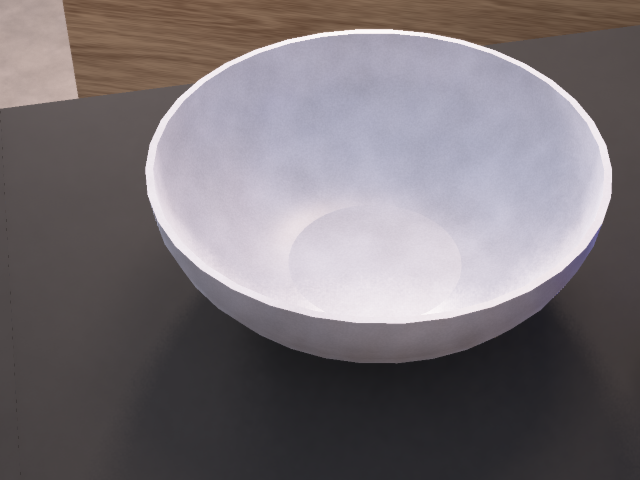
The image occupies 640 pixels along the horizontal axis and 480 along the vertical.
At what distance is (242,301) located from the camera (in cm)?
45.2

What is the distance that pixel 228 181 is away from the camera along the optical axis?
0.553 metres

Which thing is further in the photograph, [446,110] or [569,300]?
[446,110]

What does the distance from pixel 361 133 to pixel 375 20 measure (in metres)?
0.617

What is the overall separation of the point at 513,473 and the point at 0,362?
0.658 feet

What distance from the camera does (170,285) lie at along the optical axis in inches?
21.13

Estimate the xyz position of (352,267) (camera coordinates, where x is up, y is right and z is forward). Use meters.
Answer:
(-0.011, 0.013, 0.538)

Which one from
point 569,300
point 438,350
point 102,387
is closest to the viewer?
point 438,350

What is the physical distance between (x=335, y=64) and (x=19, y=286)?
16.7 centimetres

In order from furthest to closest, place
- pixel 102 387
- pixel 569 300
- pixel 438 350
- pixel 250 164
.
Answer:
pixel 250 164 > pixel 569 300 > pixel 102 387 > pixel 438 350

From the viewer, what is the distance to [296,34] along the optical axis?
3.953 ft

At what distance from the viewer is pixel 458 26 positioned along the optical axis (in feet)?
3.817

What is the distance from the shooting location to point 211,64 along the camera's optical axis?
4.095 ft

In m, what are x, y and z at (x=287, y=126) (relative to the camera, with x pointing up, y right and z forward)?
(0.050, -0.014, 0.573)

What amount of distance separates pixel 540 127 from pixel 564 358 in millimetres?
103

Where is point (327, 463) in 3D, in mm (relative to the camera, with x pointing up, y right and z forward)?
(-80, 3, 468)

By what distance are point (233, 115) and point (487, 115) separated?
0.110m

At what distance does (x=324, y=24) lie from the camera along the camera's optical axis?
1191 mm

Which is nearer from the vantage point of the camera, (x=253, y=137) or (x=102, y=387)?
(x=102, y=387)

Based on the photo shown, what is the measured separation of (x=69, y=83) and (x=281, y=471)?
255.1cm

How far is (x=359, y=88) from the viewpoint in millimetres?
579

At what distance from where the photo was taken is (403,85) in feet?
1.894

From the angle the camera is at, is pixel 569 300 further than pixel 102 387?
Yes
